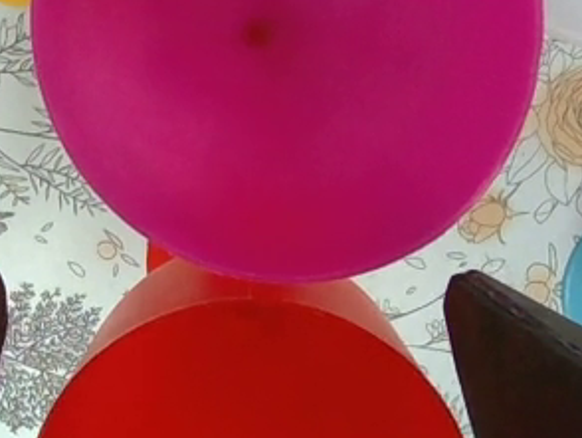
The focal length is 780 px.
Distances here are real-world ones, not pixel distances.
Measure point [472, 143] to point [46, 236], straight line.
0.201 m.
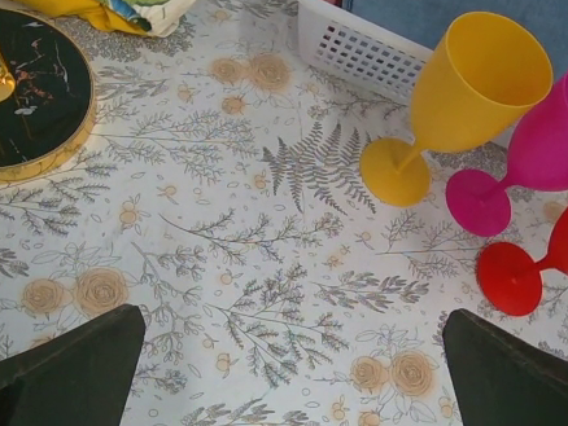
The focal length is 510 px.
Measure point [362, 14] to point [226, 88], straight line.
0.155 m.
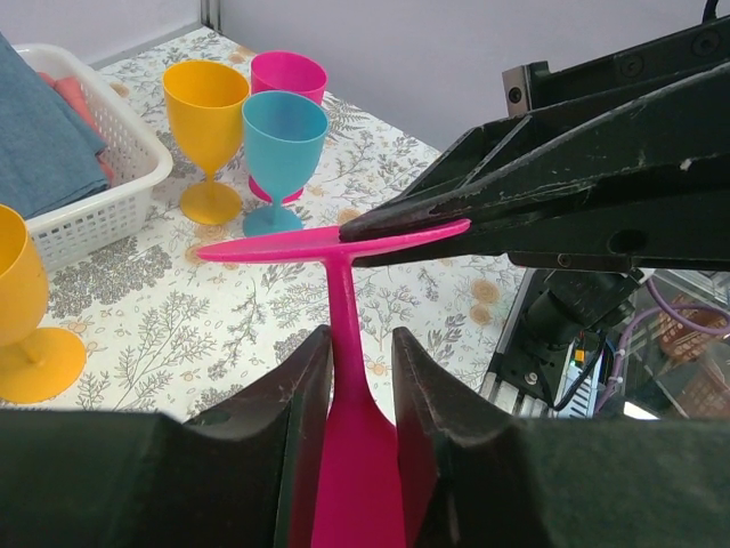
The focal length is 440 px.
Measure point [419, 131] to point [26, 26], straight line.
0.595 m.
